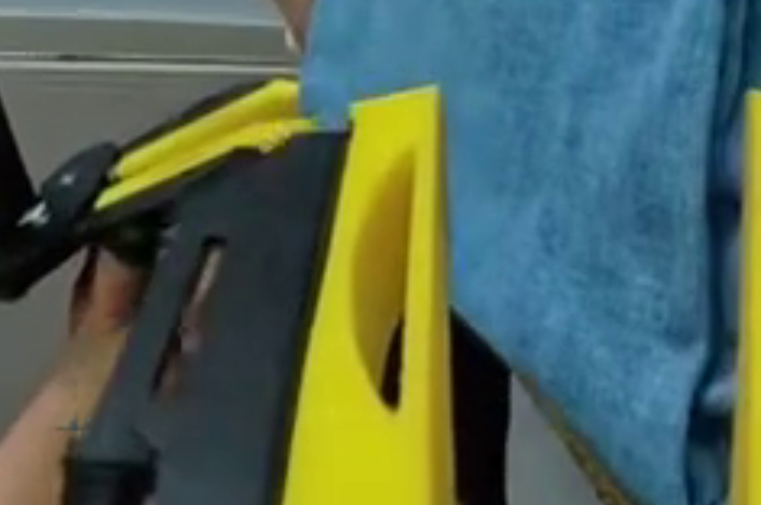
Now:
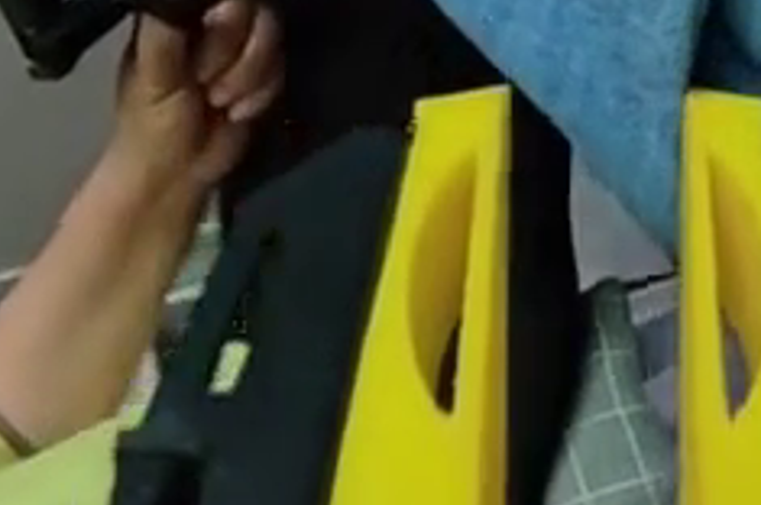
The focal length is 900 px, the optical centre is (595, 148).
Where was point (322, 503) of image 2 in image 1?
moved
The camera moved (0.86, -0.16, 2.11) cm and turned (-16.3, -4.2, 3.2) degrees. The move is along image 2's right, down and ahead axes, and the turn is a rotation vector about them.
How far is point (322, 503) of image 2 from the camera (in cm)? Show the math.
Same point in image 1: it moved, so can't triangulate
Depth by eye: about 7.0 cm
